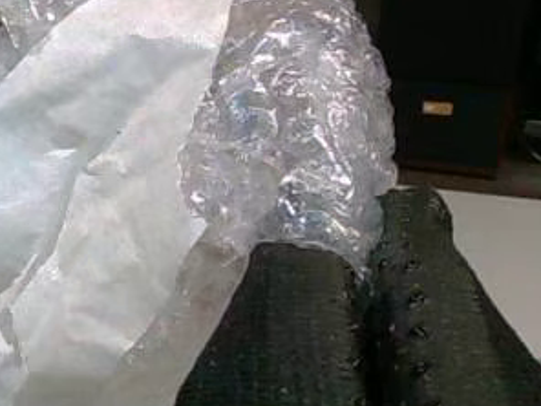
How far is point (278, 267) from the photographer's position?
0.256ft

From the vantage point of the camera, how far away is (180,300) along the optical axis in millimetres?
103

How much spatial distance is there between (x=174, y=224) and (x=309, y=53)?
3.2 centimetres

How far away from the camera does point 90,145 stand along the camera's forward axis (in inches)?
4.53

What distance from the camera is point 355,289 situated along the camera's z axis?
79mm

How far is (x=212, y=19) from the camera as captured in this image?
11.2 cm

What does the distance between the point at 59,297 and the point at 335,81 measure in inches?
2.04

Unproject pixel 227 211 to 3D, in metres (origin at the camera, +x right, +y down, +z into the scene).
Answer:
(-0.006, 0.001, 0.099)

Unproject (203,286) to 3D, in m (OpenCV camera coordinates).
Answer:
(-0.009, 0.011, 0.100)

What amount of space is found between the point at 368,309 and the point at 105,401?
5.0 centimetres

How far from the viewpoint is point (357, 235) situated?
3.49 inches

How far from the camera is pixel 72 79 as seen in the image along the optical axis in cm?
11.3

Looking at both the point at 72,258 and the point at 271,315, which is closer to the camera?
the point at 271,315

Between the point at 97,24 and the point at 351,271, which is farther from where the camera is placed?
the point at 97,24

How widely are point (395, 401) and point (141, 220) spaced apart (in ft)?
0.17

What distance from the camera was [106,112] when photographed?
0.373 feet

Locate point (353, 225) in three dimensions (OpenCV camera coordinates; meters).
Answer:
(0.010, 0.003, 0.090)

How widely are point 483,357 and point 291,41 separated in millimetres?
60

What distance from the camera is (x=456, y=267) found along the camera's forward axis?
0.08m
